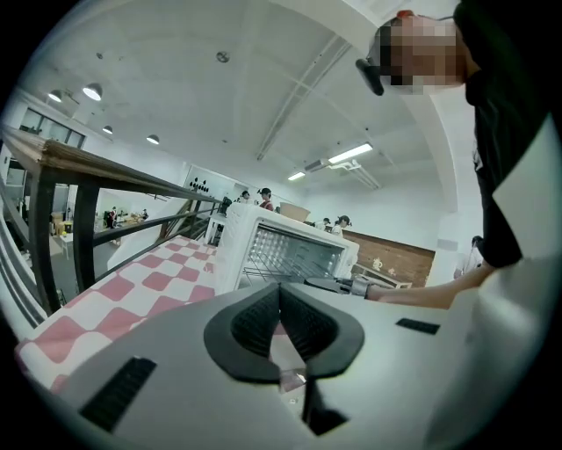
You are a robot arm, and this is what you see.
Distance, the surface at [183, 271] to the surface at [343, 191]?
=> Approximately 4.88 m
What's the z-distance of the surface at [205, 266] from the camera?
=> Approximately 0.47 m
Order the surface at [343, 191] and the surface at [303, 105] by distance to the camera: which is closest?
=> The surface at [303, 105]
the surface at [212, 293] vs the surface at [386, 127], which is further away
=> The surface at [386, 127]
